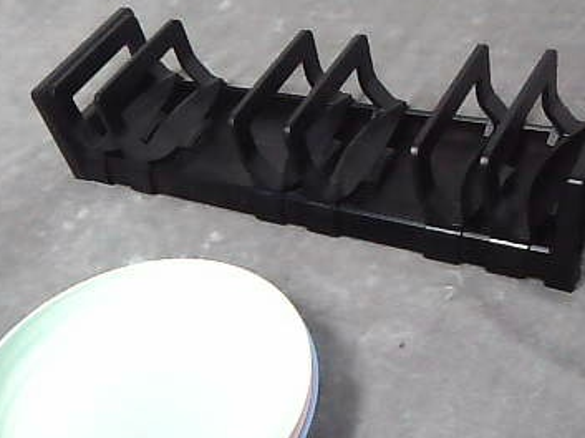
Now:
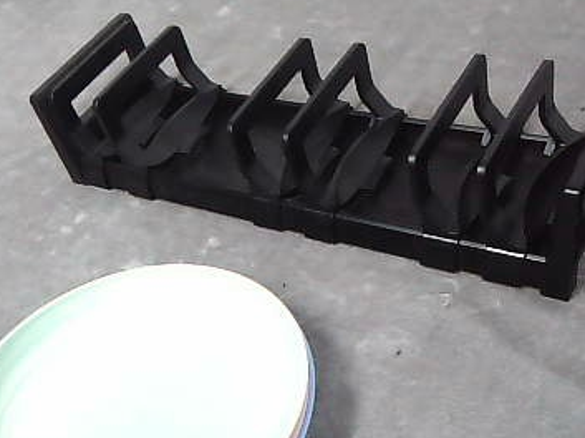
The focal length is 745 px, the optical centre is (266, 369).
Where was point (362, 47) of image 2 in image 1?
[363, 38]
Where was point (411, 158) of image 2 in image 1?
[414, 150]
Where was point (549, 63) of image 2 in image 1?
[552, 53]
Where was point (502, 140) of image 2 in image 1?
[505, 130]
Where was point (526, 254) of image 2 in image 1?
[529, 245]
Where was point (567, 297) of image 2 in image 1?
[571, 288]
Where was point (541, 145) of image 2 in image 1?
[544, 135]
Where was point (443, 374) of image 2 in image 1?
[446, 366]
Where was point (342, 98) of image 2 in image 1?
[343, 90]
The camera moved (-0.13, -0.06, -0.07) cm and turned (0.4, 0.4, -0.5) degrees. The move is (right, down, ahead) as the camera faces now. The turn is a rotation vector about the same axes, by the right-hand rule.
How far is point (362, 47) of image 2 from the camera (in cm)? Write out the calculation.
Match in image 1: (363, 38)
Lens distortion: small
With the camera's turn undone = (363, 38) rotated by (-0.4, -0.4, 0.5) degrees = (360, 45)
Parallax in x = 360 - 362 = -2 px, too small to triangulate
Estimated depth ≈ 50.2 cm
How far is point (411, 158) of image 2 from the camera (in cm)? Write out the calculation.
Match in image 1: (414, 150)
Lens distortion: small
With the camera's turn undone = (414, 150) rotated by (-0.4, -0.4, 0.5) degrees = (410, 157)
Parallax in x = 410 - 411 = -1 px, too small to triangulate
Estimated depth ≈ 41.7 cm
